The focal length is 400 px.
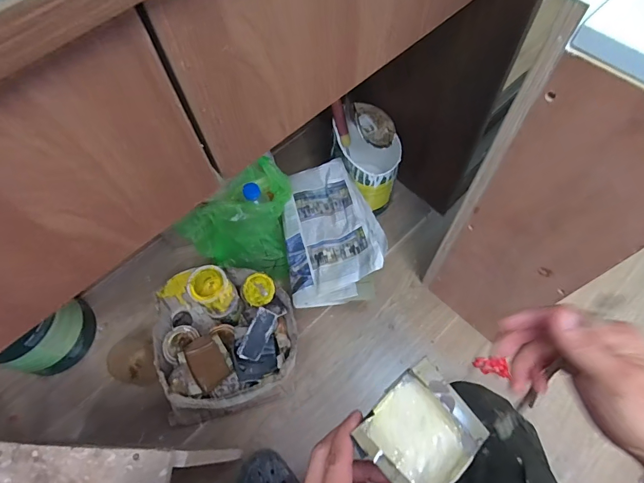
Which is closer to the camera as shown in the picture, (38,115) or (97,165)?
(38,115)

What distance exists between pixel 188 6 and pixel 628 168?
15.13 inches

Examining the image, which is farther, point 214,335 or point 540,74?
point 214,335

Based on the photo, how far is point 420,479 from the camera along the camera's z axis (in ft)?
0.98

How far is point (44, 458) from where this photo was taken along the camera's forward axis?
450 millimetres

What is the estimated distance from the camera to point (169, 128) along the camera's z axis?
0.766 ft

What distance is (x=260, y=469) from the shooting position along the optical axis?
2.158 feet

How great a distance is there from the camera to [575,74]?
33.8 centimetres

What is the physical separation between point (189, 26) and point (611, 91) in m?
0.33

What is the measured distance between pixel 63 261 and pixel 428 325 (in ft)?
2.31

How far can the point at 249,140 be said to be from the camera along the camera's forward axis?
0.954ft

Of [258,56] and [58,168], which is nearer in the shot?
[58,168]

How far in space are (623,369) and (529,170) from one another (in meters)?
0.24

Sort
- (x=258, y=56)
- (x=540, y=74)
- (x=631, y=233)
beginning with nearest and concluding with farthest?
(x=258, y=56) < (x=540, y=74) < (x=631, y=233)

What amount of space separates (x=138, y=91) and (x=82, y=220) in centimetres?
8.5

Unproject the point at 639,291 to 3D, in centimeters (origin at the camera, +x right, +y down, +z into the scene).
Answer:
(63.8, 10.1, 79.7)

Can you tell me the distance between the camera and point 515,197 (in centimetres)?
48.2

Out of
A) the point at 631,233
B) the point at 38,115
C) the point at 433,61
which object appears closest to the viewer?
the point at 38,115

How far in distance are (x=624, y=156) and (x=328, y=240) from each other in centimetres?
48.7

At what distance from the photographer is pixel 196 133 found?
251 mm

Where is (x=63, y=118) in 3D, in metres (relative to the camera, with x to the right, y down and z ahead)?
(-0.121, -0.058, 0.187)

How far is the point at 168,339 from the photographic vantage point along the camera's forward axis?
0.73 metres

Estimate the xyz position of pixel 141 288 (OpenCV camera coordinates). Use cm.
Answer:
(-39.4, 10.3, 86.6)
